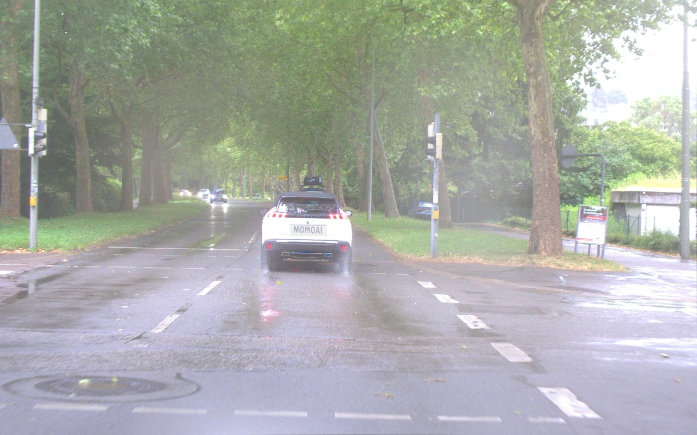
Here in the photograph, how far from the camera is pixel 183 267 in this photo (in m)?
24.1

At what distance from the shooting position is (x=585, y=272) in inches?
1025

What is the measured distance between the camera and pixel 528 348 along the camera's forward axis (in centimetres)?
1293

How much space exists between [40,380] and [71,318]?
15.7 ft

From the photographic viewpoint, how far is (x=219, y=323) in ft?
46.1

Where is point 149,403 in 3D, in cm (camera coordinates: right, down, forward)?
(-143, 138, 905)

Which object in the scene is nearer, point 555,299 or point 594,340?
point 594,340

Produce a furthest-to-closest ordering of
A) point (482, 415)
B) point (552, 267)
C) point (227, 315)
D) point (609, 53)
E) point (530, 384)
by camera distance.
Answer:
point (609, 53)
point (552, 267)
point (227, 315)
point (530, 384)
point (482, 415)

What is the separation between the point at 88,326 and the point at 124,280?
6816mm

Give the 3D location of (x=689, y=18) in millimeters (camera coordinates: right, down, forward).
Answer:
(8918, -5031, 32325)

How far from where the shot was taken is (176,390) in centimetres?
958

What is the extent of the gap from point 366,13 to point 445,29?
3922 millimetres

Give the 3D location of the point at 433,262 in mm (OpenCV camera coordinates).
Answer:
(1948, 1110, 27801)

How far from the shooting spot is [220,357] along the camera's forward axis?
1146 centimetres

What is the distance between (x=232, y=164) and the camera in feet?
75.9

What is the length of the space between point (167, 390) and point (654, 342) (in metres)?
6.54

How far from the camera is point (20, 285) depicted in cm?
1895

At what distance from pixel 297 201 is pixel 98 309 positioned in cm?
787

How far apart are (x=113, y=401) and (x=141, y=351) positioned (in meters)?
2.89

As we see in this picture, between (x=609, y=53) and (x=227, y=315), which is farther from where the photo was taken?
(x=609, y=53)

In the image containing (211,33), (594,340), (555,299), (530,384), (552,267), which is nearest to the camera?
(530,384)

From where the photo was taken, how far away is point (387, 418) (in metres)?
8.80
